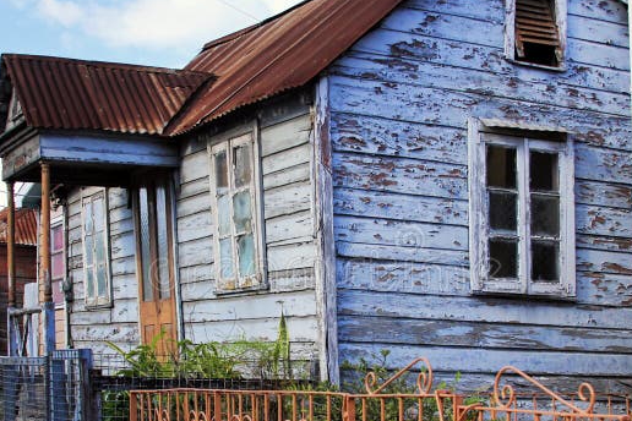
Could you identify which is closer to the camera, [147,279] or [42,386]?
[42,386]

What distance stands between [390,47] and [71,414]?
4.40m

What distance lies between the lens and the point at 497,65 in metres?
10.3

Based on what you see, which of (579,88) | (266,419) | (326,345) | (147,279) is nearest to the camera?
(266,419)

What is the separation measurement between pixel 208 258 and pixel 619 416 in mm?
8463

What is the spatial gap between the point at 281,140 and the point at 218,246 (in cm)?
168

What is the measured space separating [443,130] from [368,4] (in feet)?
4.94

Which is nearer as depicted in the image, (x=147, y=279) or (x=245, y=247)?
(x=245, y=247)

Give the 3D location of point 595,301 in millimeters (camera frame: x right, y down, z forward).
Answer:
(2818, 918, 10377)

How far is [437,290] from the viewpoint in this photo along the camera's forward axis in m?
9.61

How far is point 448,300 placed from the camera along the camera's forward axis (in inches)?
380

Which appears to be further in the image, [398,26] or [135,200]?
[135,200]

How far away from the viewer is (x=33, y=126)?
10.9m

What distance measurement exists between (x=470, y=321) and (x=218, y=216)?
3.00 metres

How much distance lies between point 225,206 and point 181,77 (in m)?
2.51

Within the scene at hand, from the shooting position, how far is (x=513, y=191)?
10090 mm

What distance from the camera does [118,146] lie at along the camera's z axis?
11.5 meters

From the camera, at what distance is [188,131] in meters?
11.2

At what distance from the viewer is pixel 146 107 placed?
12.1 metres

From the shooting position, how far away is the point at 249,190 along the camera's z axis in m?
10.5

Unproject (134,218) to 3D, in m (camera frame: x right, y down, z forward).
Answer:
(-2.29, 0.10, 13.14)

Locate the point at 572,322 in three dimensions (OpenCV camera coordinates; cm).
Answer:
(254, 111, 1019)

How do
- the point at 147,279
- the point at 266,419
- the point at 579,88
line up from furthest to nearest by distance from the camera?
the point at 147,279 → the point at 579,88 → the point at 266,419
